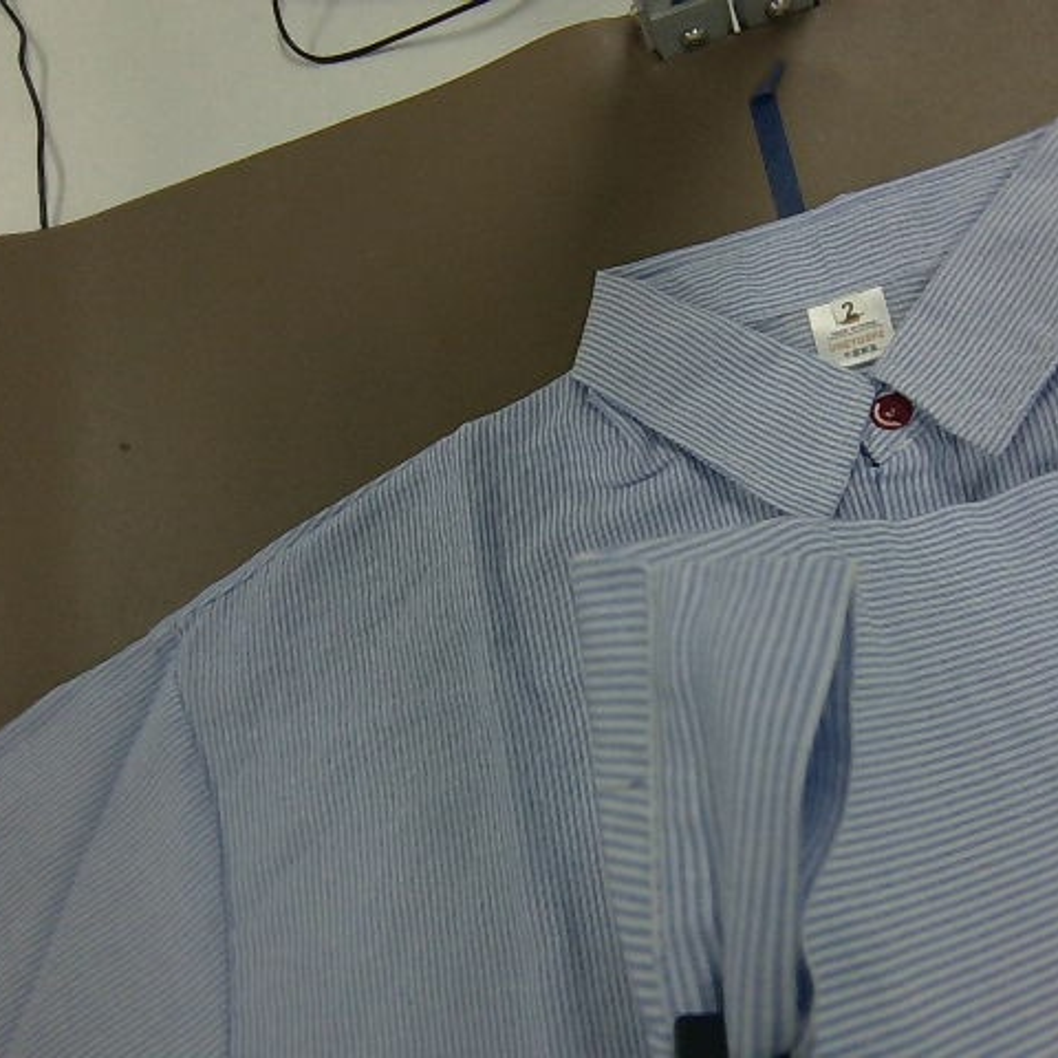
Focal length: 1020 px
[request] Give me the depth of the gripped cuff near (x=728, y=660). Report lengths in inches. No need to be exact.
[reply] It's 7 inches away.
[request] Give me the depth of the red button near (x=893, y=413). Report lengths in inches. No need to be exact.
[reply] It's 13 inches away.
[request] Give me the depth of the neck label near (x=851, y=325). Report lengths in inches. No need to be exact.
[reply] It's 13 inches away.
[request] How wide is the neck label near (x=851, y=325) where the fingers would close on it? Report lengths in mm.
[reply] It's about 27 millimetres across.
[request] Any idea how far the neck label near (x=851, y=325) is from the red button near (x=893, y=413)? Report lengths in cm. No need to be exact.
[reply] That's roughly 4 centimetres.
